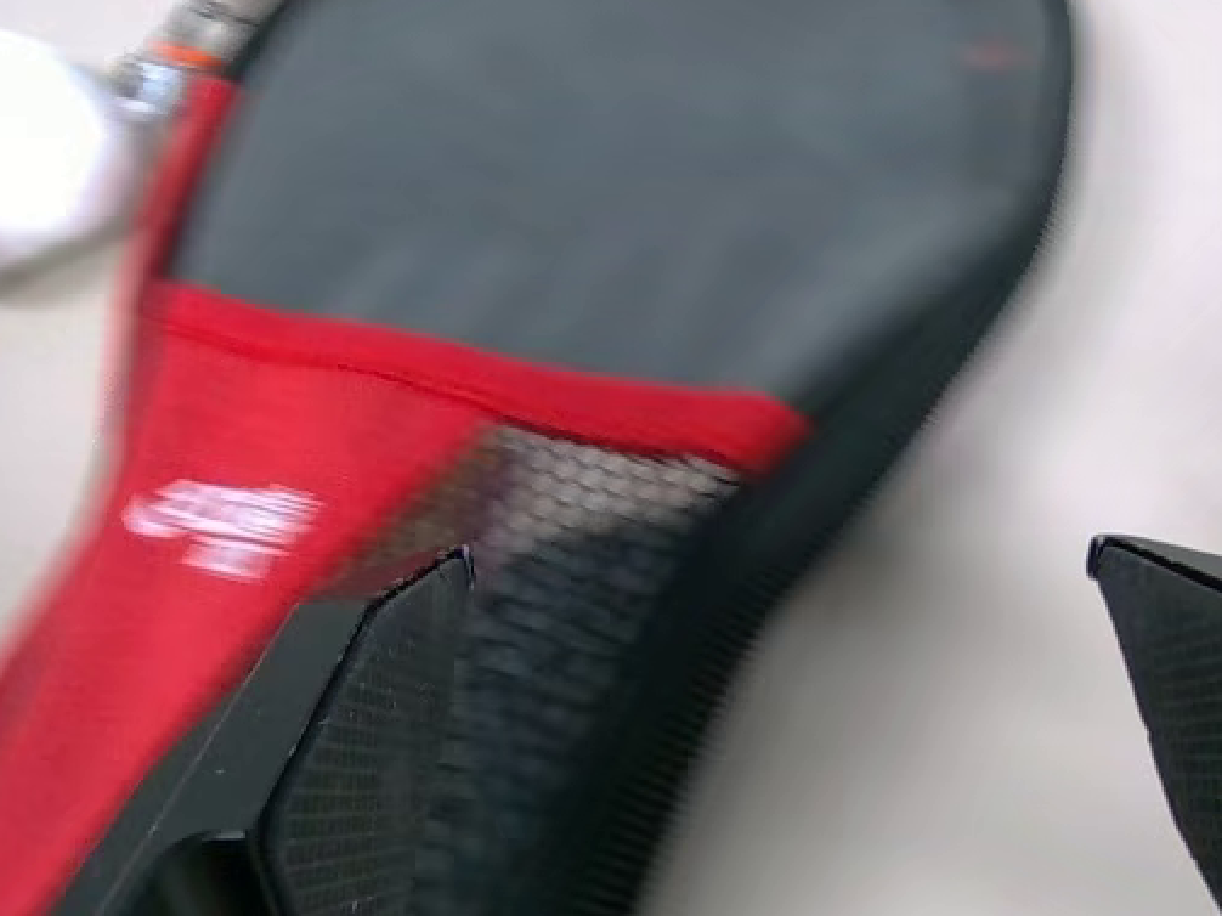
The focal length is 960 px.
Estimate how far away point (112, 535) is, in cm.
15.9
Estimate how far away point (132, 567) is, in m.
0.156
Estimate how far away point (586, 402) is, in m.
0.163
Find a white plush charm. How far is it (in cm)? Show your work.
Location: (20, 137)
Edge pixels: (24, 37), (24, 263)
Size in the image = 263 - 37 = 226 px
Actual size: about 4.7 cm
Depth = focal length * actual size / size in the image = 960 * 4.7 / 226 = 20.0 cm
